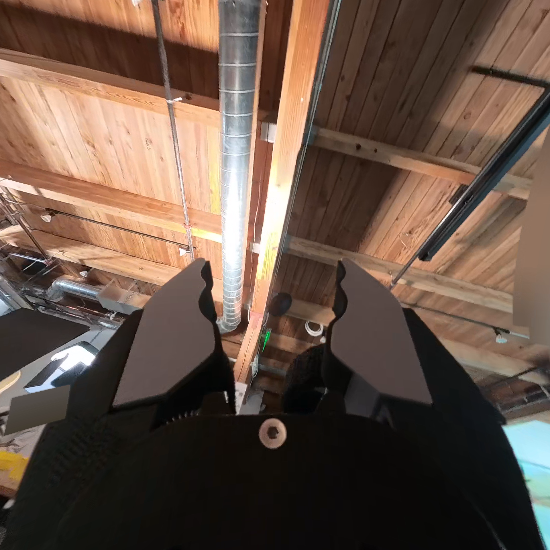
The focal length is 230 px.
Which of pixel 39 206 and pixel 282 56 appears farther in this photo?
pixel 39 206

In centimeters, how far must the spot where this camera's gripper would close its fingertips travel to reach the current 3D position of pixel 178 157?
233.4

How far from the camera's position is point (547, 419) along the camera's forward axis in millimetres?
4378

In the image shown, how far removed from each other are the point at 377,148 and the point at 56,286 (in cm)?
497.0

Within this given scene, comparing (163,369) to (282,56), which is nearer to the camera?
(163,369)

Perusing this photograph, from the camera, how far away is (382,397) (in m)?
0.060

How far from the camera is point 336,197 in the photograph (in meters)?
2.571

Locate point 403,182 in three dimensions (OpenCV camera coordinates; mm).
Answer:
(1288, -929, 2314)

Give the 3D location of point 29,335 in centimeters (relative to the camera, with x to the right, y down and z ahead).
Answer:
(-83.6, 20.6, 78.4)

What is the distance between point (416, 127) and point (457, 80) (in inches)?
13.99

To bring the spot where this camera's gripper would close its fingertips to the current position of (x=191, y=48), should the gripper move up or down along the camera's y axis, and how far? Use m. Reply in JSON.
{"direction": "up", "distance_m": 1.892}

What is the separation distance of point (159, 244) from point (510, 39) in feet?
13.771

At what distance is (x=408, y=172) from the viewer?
224.2 centimetres

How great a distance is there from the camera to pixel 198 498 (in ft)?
0.134

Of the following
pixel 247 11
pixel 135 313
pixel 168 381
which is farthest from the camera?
pixel 247 11

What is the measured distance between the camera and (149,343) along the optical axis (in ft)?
0.245

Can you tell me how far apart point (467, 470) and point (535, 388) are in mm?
6061

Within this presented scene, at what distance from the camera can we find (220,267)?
376.7cm

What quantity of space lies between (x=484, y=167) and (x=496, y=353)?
3.569 m

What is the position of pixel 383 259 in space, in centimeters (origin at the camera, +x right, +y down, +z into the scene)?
(141.7, -19.6, 300.1)

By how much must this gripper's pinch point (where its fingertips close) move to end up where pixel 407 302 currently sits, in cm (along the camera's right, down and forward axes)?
(197.5, 42.2, 330.2)

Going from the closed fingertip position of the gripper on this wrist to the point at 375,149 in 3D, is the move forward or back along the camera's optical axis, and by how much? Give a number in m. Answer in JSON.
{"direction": "forward", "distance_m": 1.789}

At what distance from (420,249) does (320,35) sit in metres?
1.893

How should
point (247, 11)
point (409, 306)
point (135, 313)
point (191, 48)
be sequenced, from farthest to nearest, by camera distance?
point (409, 306)
point (191, 48)
point (247, 11)
point (135, 313)

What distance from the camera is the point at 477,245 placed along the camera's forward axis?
2.603m

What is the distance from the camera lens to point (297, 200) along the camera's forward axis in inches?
106.01
